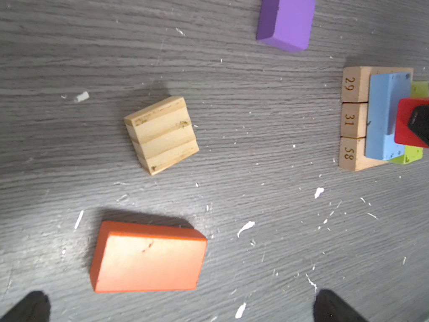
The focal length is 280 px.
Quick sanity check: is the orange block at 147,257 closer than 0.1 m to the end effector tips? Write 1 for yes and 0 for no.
1

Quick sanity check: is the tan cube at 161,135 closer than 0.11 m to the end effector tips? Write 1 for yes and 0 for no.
1

